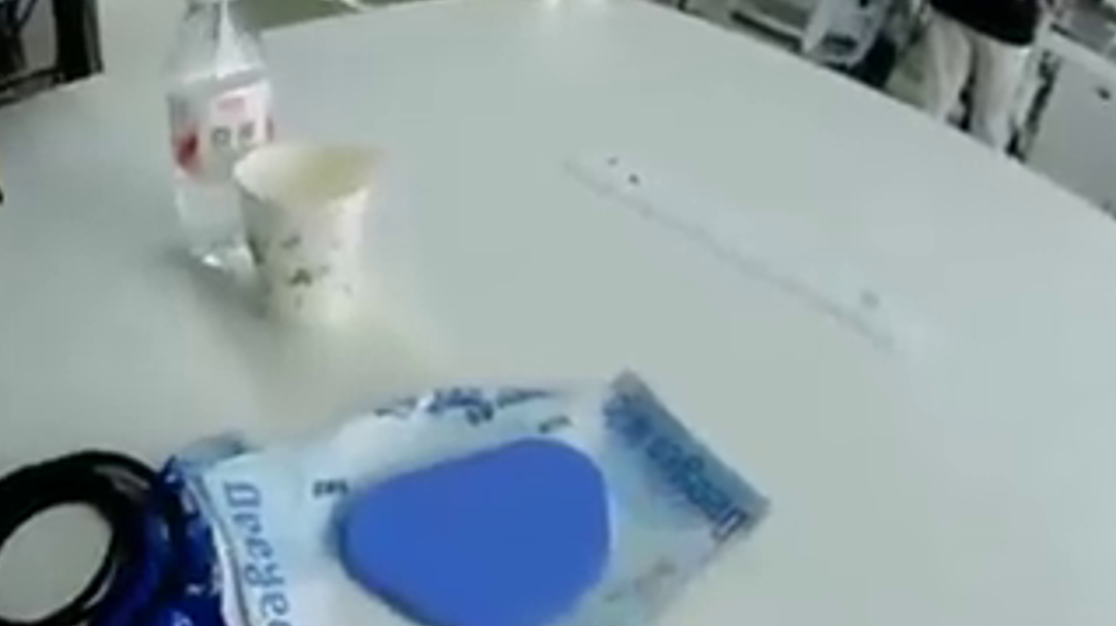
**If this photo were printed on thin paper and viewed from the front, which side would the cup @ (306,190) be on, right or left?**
Left

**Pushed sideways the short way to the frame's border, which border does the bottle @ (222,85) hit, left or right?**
Left

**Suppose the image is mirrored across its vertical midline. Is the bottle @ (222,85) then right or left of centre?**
Right

